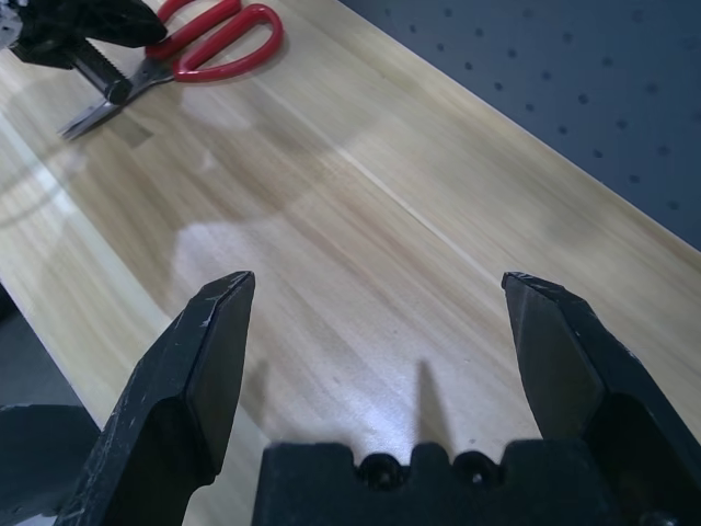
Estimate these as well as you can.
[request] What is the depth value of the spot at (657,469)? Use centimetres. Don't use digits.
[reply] Seven centimetres.
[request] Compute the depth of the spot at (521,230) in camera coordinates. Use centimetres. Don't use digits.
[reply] Twenty-four centimetres.
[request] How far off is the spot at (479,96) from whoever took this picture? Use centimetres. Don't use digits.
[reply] Twenty-eight centimetres.
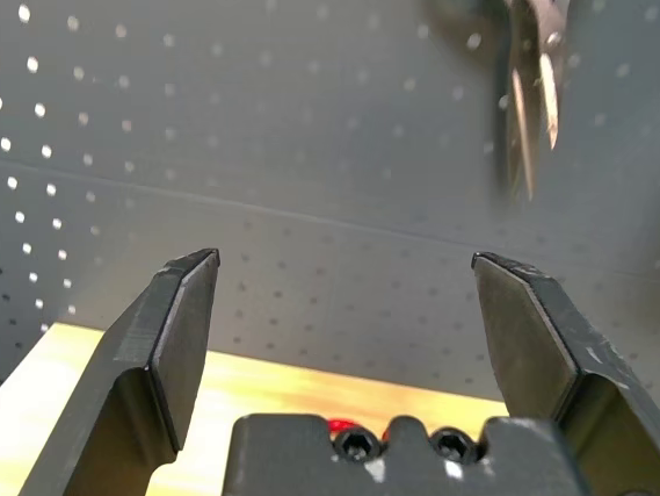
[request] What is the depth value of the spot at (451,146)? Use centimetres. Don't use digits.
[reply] Twenty-four centimetres.
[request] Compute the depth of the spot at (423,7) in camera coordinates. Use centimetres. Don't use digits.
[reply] Twenty centimetres.
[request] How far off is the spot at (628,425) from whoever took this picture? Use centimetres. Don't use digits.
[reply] Seven centimetres.
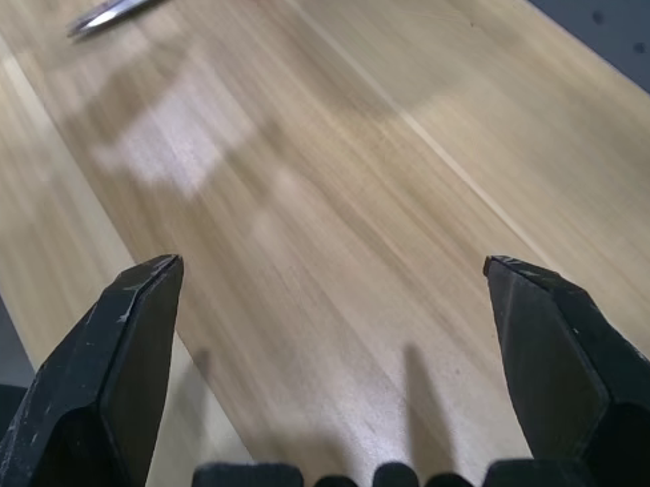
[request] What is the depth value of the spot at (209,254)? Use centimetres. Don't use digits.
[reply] Twenty-one centimetres.
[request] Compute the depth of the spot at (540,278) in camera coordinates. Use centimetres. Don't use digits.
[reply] Eleven centimetres.
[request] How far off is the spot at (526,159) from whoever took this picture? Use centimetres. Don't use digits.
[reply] Twenty-four centimetres.
